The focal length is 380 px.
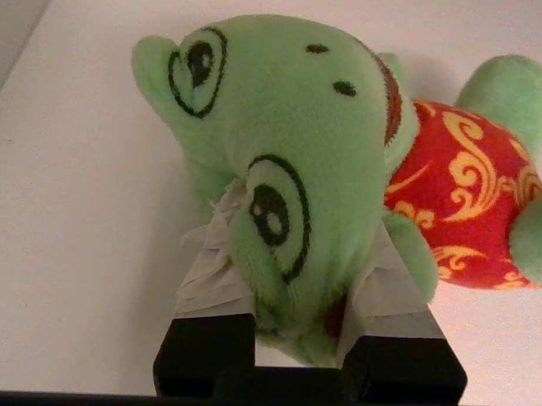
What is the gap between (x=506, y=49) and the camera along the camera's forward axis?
250 millimetres

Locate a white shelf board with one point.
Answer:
(55, 225)

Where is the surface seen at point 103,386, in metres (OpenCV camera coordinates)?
(-0.061, 0.067, 0.135)

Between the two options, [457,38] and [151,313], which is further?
[457,38]

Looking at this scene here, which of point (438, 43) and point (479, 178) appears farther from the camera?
point (438, 43)

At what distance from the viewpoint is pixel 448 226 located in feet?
0.485

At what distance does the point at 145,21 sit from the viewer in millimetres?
195

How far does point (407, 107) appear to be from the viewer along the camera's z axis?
0.458 feet

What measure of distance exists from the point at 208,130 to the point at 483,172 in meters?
0.106

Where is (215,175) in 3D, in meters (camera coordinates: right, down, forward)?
(-0.019, -0.010, 0.132)

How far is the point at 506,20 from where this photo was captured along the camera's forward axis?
261 millimetres

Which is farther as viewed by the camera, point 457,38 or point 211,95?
point 457,38

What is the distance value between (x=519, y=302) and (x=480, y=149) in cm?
8.6

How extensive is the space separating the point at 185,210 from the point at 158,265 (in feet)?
0.087

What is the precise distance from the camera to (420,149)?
147 millimetres

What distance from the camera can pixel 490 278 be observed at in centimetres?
15.2

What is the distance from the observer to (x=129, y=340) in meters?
0.142

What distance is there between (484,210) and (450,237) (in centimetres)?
1.6
